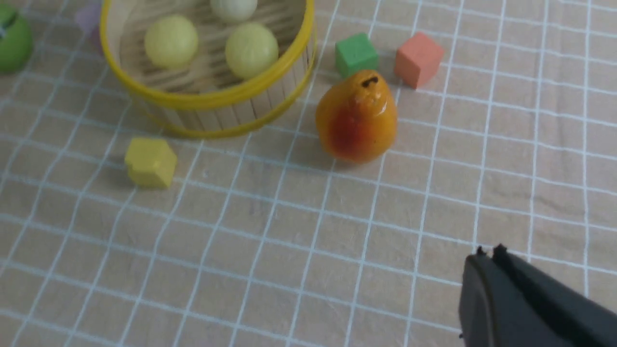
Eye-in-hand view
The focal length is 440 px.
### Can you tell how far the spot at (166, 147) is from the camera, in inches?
17.4 in

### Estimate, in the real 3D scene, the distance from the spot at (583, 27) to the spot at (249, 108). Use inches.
15.2 in

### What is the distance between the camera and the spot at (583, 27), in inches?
19.6 in

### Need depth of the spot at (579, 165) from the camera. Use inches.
17.0 in

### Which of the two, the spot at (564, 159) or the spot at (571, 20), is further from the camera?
The spot at (571, 20)

